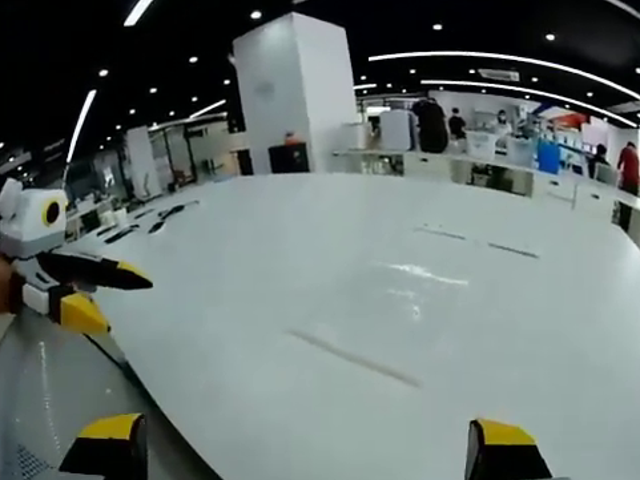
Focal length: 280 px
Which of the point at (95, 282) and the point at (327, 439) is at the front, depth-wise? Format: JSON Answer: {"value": "point at (327, 439)"}
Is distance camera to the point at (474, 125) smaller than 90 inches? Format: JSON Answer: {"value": false}
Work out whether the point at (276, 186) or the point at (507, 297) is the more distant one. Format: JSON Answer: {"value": "point at (276, 186)"}
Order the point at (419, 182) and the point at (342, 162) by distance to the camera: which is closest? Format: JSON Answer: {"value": "point at (419, 182)"}
